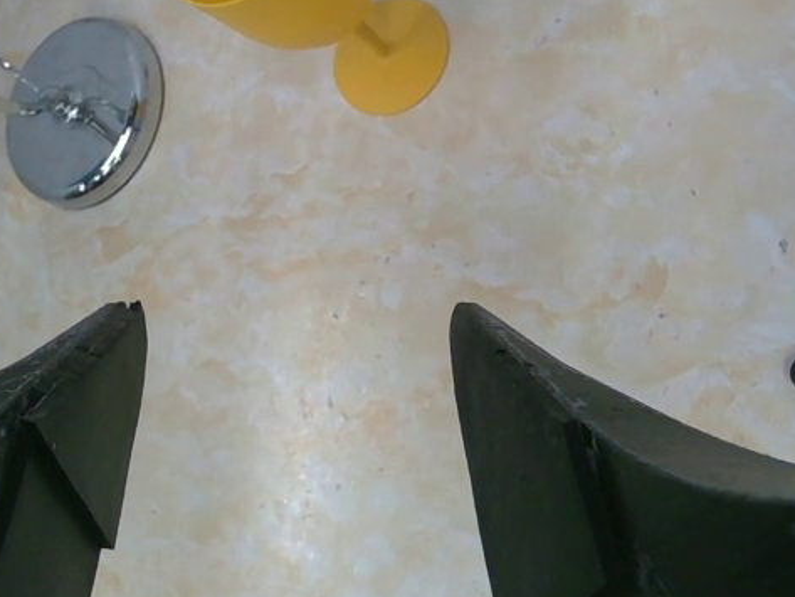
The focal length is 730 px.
Q1. Is the yellow disc inside a full-height crop that spans from the image's right edge to the gripper?
A1. Yes

Q2. If the gripper moved sideways into the yellow disc, which side of the gripper, left or right, would trail behind the contact, as the camera sees it?
A2. Left

